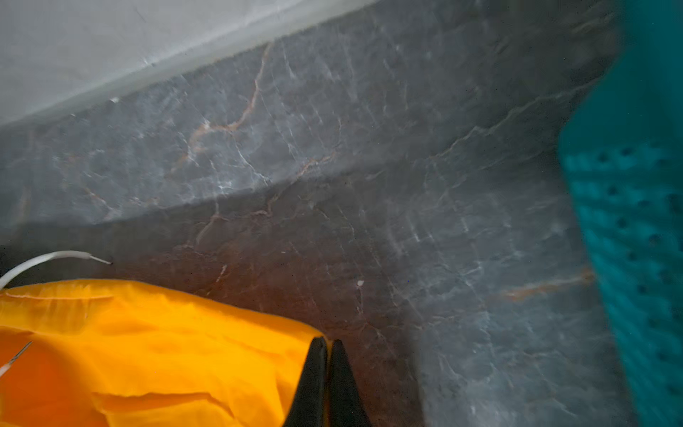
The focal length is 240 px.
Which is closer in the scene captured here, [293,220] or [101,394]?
[293,220]

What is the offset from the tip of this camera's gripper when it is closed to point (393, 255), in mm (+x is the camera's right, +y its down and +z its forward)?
(42, -26, 56)

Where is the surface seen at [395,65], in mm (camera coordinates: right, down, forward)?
(40, -82, 142)

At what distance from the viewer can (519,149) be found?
0.126 meters

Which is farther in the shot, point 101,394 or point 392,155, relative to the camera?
point 101,394

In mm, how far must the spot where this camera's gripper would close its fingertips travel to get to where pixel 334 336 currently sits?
79

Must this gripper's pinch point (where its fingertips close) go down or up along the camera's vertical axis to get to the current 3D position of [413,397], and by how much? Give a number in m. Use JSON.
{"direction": "down", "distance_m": 0.060}

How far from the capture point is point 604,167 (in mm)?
80

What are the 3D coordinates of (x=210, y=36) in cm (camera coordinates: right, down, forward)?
(-8.8, -12.4, 17.9)

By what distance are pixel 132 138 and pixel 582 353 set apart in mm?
346

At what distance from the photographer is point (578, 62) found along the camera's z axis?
11.6cm

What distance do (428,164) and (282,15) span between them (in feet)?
0.444

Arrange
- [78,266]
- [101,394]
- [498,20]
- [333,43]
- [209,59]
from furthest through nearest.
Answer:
[78,266] → [101,394] → [209,59] → [333,43] → [498,20]

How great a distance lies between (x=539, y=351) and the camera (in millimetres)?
129

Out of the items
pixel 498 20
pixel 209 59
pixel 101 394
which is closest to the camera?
pixel 498 20

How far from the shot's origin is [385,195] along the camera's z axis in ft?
0.490

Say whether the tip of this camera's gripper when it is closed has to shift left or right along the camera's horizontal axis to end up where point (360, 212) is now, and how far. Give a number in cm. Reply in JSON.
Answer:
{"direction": "right", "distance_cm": 2.2}

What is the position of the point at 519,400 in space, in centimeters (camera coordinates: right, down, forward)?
(10.8, 9.8, 13.4)

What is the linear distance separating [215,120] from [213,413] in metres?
0.222

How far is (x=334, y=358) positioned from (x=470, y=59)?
0.153 metres

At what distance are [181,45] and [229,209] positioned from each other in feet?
0.413

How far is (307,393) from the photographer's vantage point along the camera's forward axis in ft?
0.217

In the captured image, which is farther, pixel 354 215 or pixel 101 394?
pixel 101 394

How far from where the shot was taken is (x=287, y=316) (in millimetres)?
178

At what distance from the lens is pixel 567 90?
118 millimetres

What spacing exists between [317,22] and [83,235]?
298 mm

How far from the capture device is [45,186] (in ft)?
0.866
